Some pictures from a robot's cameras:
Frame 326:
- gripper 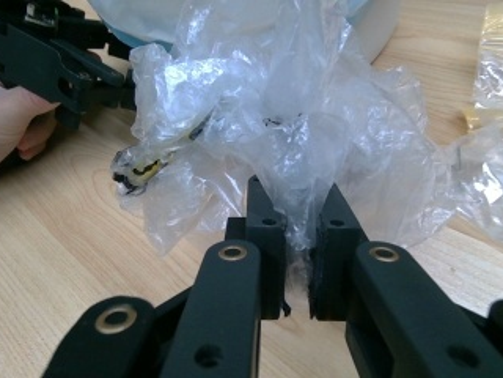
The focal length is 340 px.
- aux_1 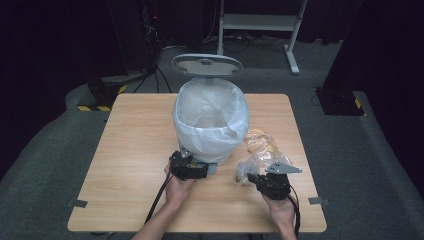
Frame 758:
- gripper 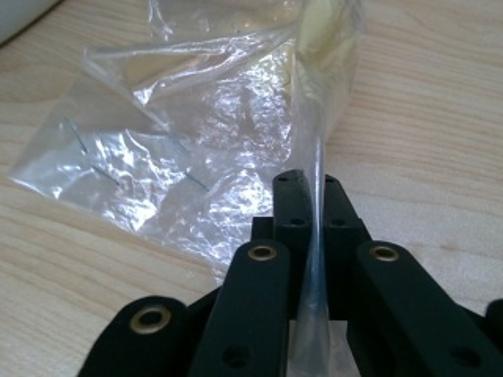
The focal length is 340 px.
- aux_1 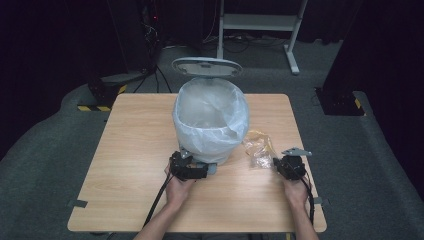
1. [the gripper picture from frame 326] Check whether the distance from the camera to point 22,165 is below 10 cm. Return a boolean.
false
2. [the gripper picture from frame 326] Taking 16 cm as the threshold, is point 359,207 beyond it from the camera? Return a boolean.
false
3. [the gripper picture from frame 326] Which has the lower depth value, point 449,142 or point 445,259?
point 445,259
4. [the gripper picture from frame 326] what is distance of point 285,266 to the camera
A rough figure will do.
8 cm
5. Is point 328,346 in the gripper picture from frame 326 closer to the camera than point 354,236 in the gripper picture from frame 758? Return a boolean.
false
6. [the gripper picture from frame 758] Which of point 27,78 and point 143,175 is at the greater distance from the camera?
point 27,78
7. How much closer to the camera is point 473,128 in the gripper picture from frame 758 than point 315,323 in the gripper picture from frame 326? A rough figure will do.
2 cm
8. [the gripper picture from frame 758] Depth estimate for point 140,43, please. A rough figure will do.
17 cm
